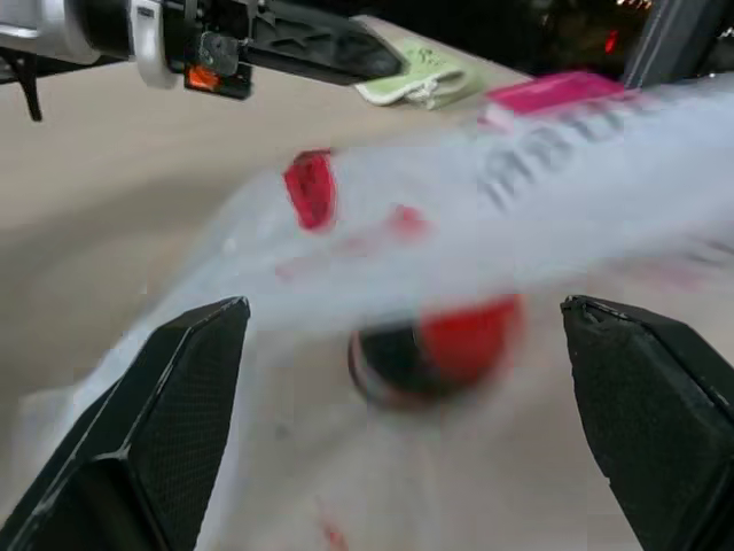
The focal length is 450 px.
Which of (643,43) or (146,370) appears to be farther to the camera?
(643,43)

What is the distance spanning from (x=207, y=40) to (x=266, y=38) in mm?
29

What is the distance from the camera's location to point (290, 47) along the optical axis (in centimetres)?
22.3

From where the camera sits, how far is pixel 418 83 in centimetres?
53.0

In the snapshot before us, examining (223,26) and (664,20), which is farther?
(664,20)

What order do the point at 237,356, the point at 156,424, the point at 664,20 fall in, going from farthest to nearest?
1. the point at 664,20
2. the point at 237,356
3. the point at 156,424

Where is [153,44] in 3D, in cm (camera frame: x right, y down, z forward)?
(-10.1, -11.3, 21.5)

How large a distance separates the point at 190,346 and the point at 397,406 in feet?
0.567

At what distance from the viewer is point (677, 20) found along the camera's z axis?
2.166 feet

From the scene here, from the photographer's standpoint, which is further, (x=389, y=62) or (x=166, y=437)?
(x=389, y=62)

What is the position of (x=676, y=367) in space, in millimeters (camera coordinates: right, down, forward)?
(47, 14, 66)

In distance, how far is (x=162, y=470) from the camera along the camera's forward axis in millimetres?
62

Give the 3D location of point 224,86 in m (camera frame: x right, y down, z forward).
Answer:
(-0.071, -0.098, 0.230)

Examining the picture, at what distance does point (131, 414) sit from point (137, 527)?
0.015 meters

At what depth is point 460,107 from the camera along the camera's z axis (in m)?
0.552

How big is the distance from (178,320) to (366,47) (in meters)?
0.197

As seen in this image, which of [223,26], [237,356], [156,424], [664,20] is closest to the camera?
[156,424]

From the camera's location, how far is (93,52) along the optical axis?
0.229 meters

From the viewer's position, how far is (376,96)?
0.532 meters

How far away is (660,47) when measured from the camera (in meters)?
0.681

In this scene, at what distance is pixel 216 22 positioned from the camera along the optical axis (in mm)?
216

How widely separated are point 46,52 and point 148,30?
0.173ft
